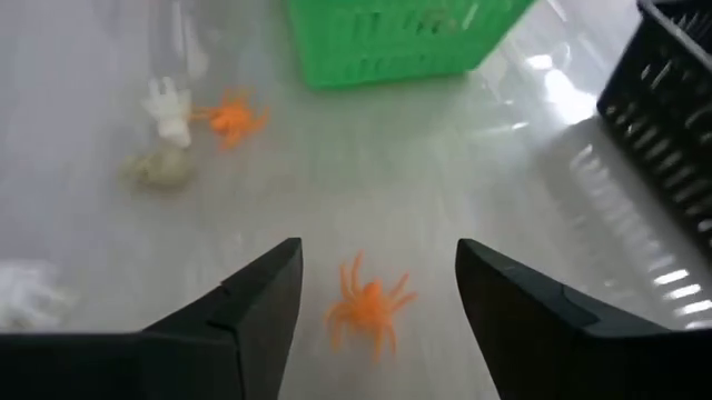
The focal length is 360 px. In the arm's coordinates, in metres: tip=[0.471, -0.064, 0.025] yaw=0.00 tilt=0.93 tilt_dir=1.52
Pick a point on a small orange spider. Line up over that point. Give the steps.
Small orange spider: at (367, 309)
Where the gripper would land: (378, 286)
Error right in the image ≈ -0.004 m
Error up in the image ≈ -0.009 m
Image right, in the arm's axes = (cos(yaw), sin(yaw)) = (cos(0.00), sin(0.00)) = (1.000, 0.000)
Image up, in the arm's axes = (-sin(yaw), cos(yaw)) = (0.000, 1.000)
Move = error right · image right + error up · image up = -0.004 · (1.000, 0.000) + (-0.009) · (0.000, 1.000) = (-0.004, -0.009) m
Goal = tip + move = (0.471, -0.064) + (-0.004, -0.009) = (0.467, -0.073) m
Distance to move = √((-0.004)² + (-0.009)²) = 0.010 m
Lined up already (within 0.02 m)? 0.010 < 0.02, so yes
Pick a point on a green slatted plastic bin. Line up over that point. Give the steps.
Green slatted plastic bin: at (369, 40)
Where the gripper would land: (378, 286)
Error right in the image ≈ -0.005 m
Error up in the image ≈ 0.089 m
Image right, in the arm's axes = (cos(yaw), sin(yaw)) = (cos(0.00), sin(0.00)) = (1.000, 0.000)
Image up, in the arm's axes = (-sin(yaw), cos(yaw)) = (0.000, 1.000)
Move = error right · image right + error up · image up = -0.005 · (1.000, 0.000) + 0.089 · (0.000, 1.000) = (-0.005, 0.089) m
Goal = tip + move = (0.471, -0.064) + (-0.005, 0.089) = (0.466, 0.025) m
Distance to move = √((-0.005)² + 0.089²) = 0.089 m
Lined up already (within 0.02 m)? 0.089 ≥ 0.02, so no
